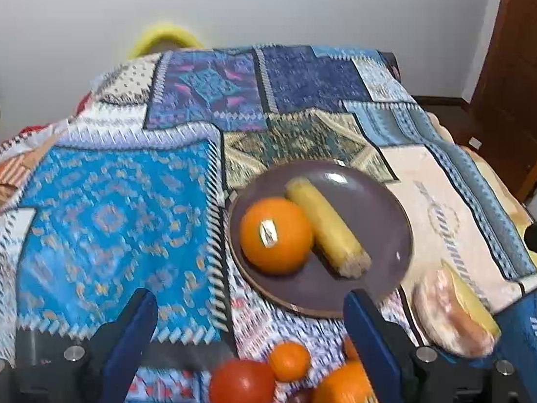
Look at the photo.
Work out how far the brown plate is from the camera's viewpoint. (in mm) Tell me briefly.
Approximately 325 mm.
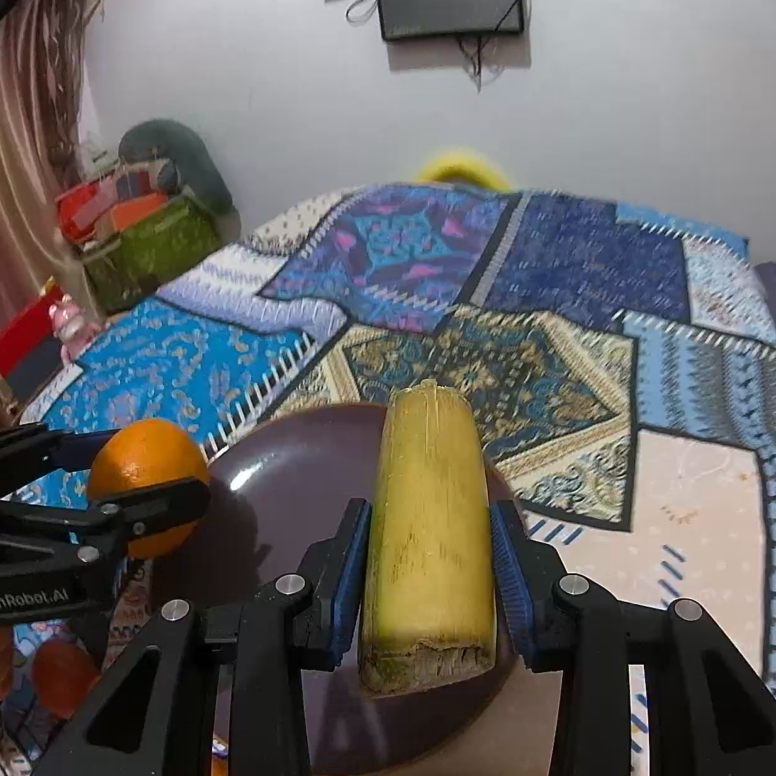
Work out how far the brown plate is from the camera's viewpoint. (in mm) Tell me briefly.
Approximately 202 mm.
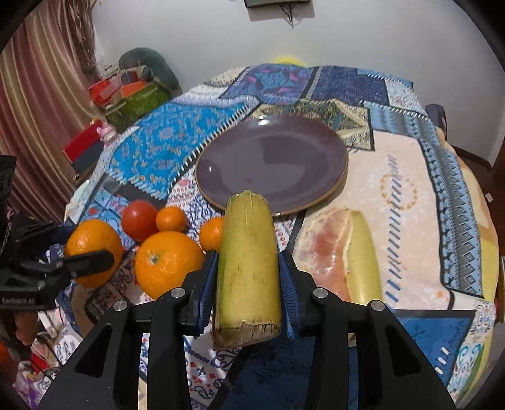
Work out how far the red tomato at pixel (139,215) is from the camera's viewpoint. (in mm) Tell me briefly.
Approximately 186 mm.
